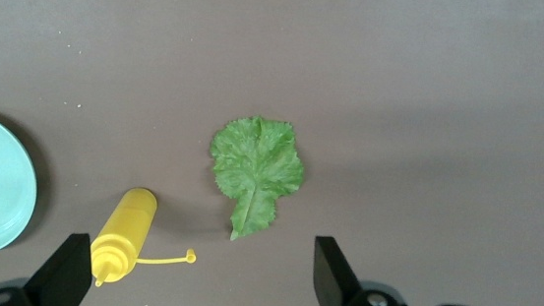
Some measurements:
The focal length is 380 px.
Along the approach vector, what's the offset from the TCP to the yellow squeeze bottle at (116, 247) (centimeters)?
19.4 cm

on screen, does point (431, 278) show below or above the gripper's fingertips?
below

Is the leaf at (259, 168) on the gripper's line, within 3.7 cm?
no

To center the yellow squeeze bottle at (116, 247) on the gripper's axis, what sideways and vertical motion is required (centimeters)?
9.9 cm left and 10.0 cm down

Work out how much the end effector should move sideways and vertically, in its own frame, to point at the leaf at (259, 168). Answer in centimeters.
5.0 cm right and 6.0 cm down

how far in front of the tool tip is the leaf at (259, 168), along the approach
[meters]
0.326 m

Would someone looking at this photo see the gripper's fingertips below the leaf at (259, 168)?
yes

